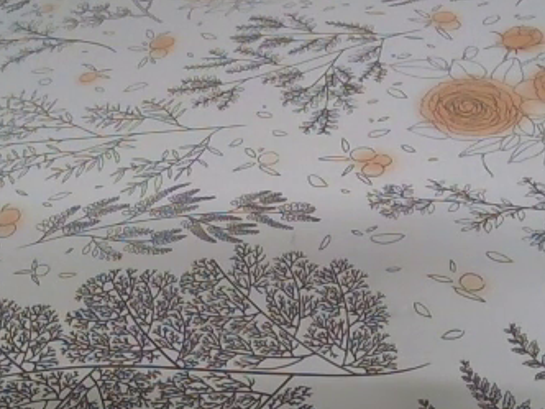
If I'm looking through this camera, how far away is point [119, 91]?
[A] 119.1 cm
[B] 60.5 cm
[C] 30.8 cm
C
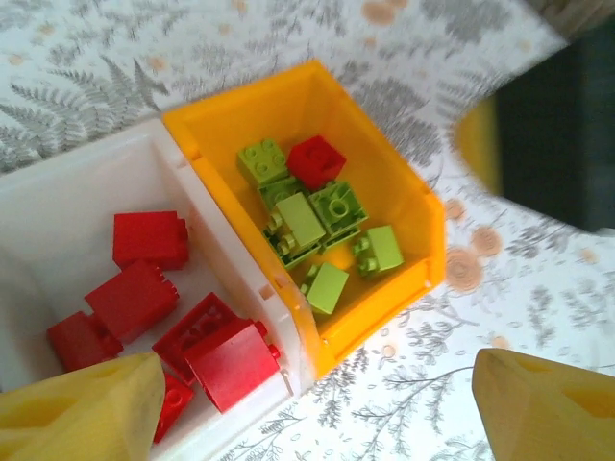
If I'm looking through this camera, how far away is point [222, 275]?
[A] 24.0 cm
[B] 14.1 cm
A
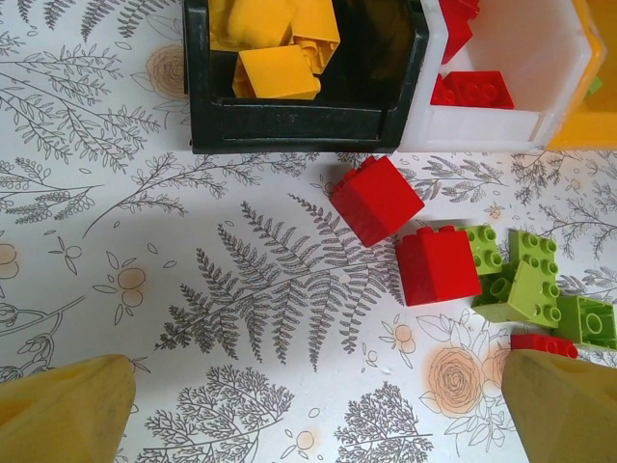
If I'm looking through this camera, how far away is point [571, 81]?
[A] 41.5 cm
[B] 72.3 cm
[C] 13.7 cm
[D] 23.8 cm
D
